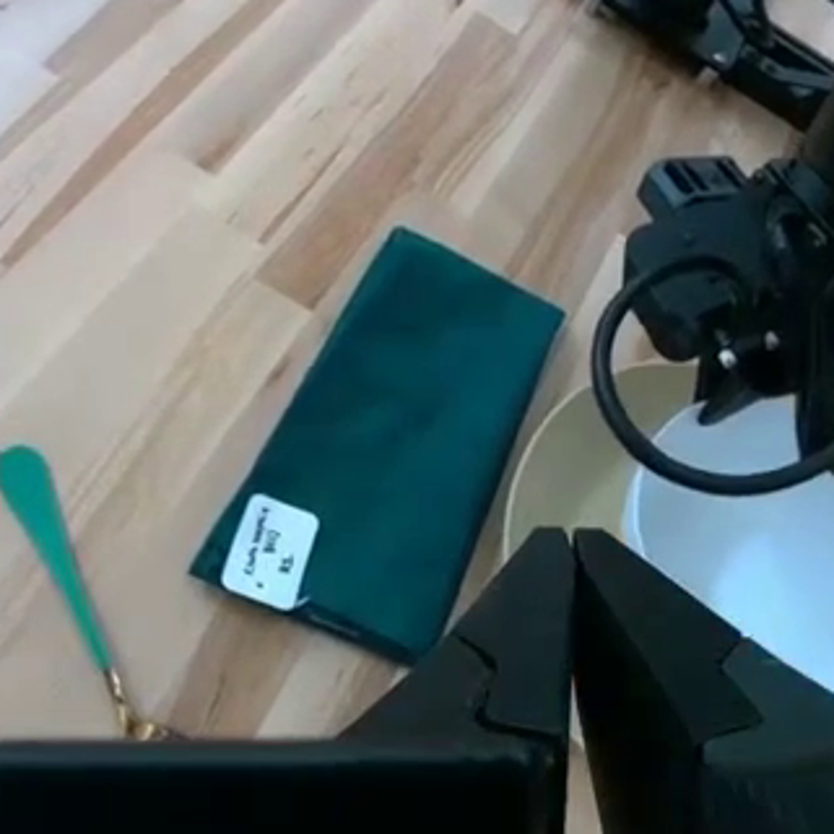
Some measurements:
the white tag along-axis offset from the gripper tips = 258 millimetres
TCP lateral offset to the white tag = left by 121 millimetres
